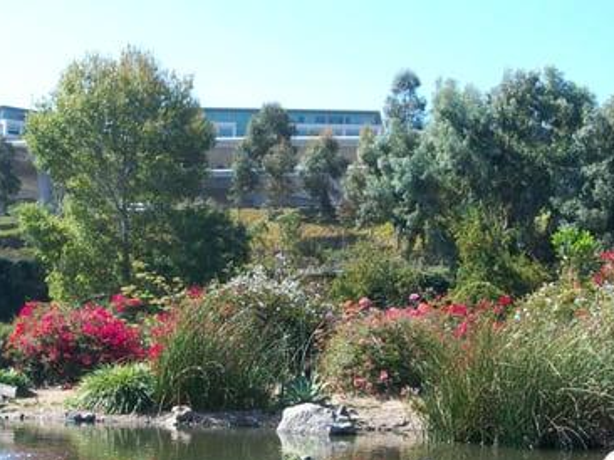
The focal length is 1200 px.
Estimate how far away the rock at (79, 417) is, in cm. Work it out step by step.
Opposite edges: (66, 418), (96, 416)
True size: about 39.5 cm
Apparent size = sqrt((96 - 66)^2 + (418 - 416)^2) = 30 px
Distance from the camera = focal length * true size / apparent size = 1200 * 39.5 / 30 = 1580.0 cm
